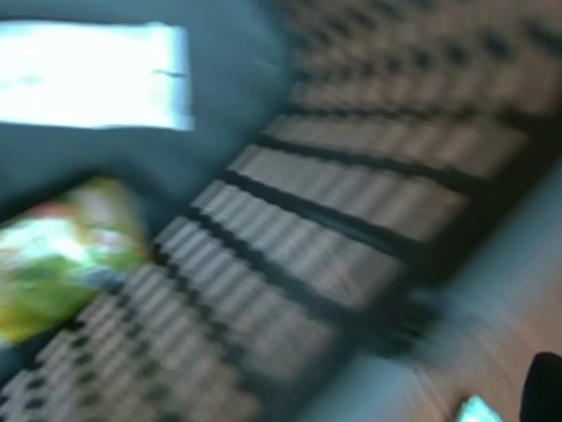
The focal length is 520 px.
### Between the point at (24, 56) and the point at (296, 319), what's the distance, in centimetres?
They're about 22.6 cm apart.

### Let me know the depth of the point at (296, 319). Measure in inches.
I'd estimate 8.2 in.

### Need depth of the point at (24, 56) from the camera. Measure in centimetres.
Roughly 29.5 cm.

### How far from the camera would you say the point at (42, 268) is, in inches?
12.2 in.

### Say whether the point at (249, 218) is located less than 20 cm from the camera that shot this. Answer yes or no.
no

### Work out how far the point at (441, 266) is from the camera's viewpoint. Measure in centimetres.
Depth: 18.3 cm.

